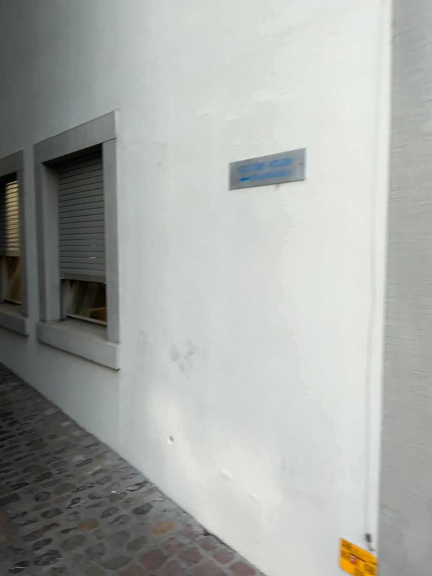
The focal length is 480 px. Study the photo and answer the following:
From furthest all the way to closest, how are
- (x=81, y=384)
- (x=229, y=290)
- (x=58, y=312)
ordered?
(x=58, y=312)
(x=81, y=384)
(x=229, y=290)

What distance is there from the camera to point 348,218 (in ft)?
5.06

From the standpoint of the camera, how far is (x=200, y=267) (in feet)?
7.05

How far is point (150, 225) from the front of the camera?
2434 millimetres

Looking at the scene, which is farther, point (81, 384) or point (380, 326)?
point (81, 384)

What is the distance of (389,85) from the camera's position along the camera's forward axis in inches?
55.4

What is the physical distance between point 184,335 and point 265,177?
2.81 ft

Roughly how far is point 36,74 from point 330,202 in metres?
2.82

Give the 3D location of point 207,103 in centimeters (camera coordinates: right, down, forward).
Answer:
(-4, -78, 205)

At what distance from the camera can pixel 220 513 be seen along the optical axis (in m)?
2.13

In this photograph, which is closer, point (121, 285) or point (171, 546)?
point (171, 546)

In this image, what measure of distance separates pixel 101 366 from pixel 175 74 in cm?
170

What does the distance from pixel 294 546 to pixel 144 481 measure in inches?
39.4

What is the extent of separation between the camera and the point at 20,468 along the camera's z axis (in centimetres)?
266

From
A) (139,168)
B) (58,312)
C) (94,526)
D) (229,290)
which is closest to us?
(229,290)

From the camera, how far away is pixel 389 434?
1.47 m

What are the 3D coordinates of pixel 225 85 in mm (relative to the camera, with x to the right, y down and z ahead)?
(33, -820, 1955)

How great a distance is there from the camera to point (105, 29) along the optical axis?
2676 mm

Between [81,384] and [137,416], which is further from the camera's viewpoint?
[81,384]

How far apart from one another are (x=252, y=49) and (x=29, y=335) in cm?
289

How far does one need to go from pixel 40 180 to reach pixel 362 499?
306 centimetres

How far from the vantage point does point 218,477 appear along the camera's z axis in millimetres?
2131

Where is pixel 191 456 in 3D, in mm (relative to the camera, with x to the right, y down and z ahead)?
(-122, 811, 2279)
